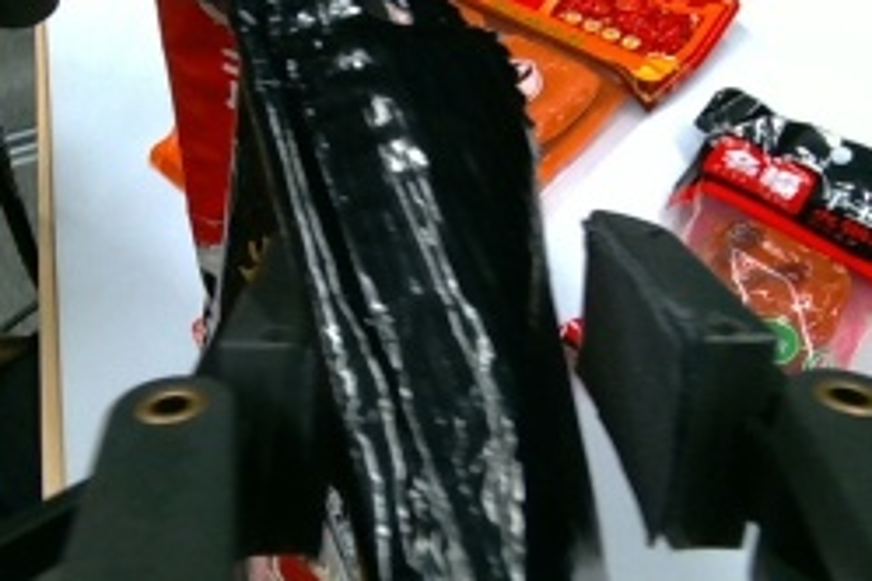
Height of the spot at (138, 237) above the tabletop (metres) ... 0.000
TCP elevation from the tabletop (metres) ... 0.175
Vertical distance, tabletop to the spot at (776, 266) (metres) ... 0.021
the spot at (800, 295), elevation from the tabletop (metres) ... 0.021
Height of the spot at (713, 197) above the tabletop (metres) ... 0.022
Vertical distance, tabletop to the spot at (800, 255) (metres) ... 0.020
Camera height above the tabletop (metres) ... 0.269
